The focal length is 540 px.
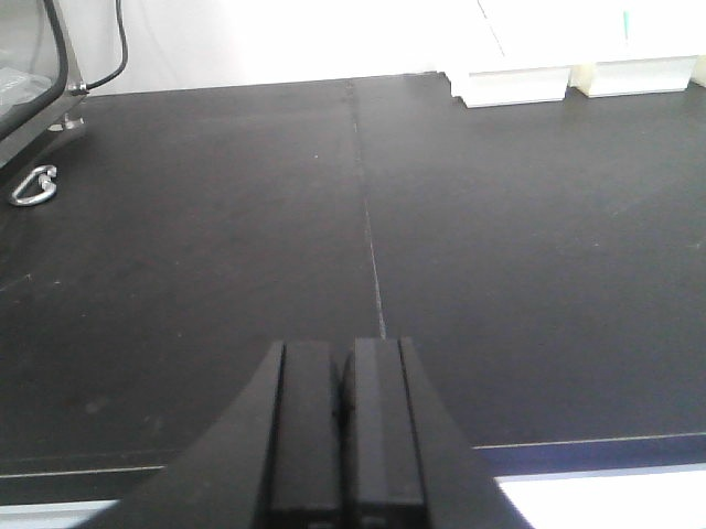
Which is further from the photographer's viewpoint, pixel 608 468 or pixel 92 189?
pixel 92 189

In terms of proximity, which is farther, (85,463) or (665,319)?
(665,319)

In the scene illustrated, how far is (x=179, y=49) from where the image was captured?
35.15 inches

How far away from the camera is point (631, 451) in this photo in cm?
27.5

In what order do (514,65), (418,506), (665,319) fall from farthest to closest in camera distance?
1. (514,65)
2. (665,319)
3. (418,506)

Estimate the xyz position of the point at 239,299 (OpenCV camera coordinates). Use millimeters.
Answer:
(-74, 43, 400)

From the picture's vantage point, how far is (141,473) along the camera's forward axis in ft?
0.919

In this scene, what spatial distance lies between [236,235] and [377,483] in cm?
42.3

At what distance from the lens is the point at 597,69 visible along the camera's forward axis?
704 mm

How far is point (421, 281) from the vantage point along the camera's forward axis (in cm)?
40.1

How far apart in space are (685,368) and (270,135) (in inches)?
20.70

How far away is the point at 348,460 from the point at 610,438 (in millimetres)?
247

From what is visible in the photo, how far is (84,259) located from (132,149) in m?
0.267

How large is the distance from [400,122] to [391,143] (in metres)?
0.077

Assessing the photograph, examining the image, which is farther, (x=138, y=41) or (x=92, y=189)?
(x=138, y=41)

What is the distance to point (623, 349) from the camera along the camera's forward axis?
328 mm

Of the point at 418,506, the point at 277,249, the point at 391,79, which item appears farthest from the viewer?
the point at 391,79

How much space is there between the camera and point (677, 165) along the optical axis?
531 millimetres

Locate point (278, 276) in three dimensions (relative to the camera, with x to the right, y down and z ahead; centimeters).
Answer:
(-4.8, 2.8, 42.2)

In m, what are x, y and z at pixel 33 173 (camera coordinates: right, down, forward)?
(-0.346, -0.076, 0.621)

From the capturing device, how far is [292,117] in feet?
2.482

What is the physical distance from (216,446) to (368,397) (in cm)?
2.6

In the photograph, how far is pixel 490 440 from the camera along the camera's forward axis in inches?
11.07
